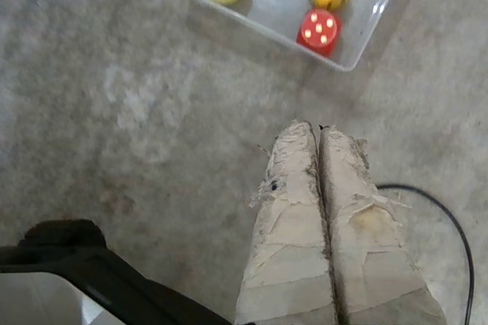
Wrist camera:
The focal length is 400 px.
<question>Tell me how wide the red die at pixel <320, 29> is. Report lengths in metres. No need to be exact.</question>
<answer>0.05</answer>
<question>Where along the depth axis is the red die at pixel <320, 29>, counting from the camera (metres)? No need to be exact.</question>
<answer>0.50</answer>
